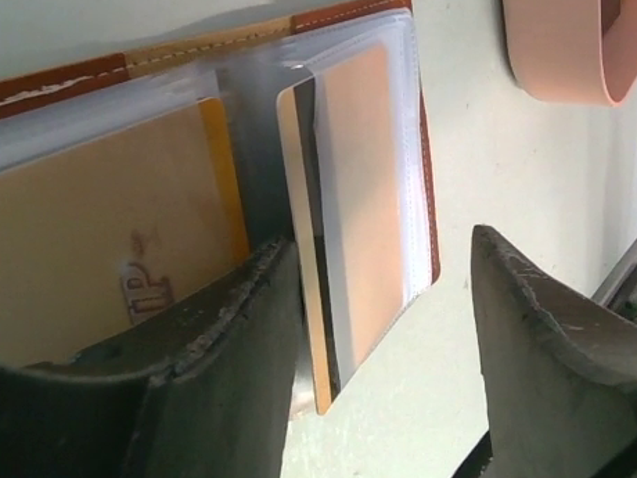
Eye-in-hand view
[request] Estimate the distance between the camera and the tan credit card near (89, 234).
[reply] 0.097 m.
[request] Does the tan credit card near (89, 234) lie on the left-hand or right-hand side of the gripper?
[reply] Left.
